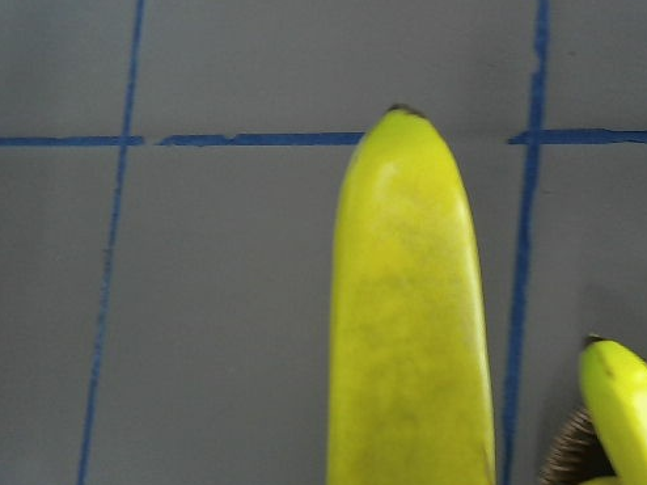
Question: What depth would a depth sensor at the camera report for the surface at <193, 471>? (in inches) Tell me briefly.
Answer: Approximately 20.8 inches.

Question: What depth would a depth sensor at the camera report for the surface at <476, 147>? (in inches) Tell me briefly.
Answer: Approximately 17.0 inches.

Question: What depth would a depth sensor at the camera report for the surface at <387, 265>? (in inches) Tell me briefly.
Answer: Approximately 5.0 inches.

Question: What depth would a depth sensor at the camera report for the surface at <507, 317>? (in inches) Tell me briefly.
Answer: Approximately 16.1 inches.

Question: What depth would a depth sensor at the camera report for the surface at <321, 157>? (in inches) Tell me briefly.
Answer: Approximately 19.5 inches.

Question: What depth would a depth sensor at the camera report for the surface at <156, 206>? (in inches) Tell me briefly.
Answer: Approximately 22.9 inches.

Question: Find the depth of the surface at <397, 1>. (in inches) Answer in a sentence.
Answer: That's 18.8 inches.

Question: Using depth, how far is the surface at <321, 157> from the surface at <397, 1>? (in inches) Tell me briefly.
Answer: Around 5.4 inches.

